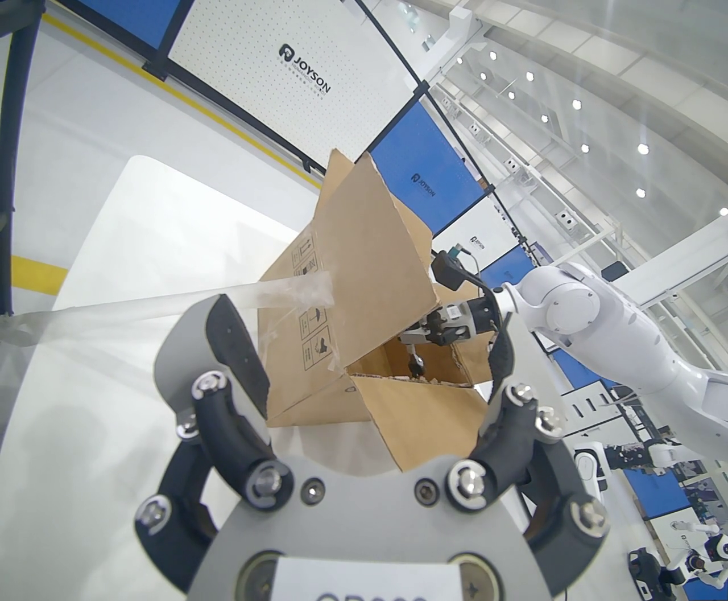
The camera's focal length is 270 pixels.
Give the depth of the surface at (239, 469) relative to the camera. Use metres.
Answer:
0.07 metres
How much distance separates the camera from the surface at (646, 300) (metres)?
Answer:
4.37 metres
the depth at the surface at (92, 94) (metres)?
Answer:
1.15 metres
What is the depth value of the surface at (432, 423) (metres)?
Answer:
0.28 metres
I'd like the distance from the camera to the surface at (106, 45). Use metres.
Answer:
1.37 metres
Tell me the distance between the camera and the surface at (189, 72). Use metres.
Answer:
1.66 metres
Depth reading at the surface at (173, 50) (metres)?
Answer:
1.55 metres
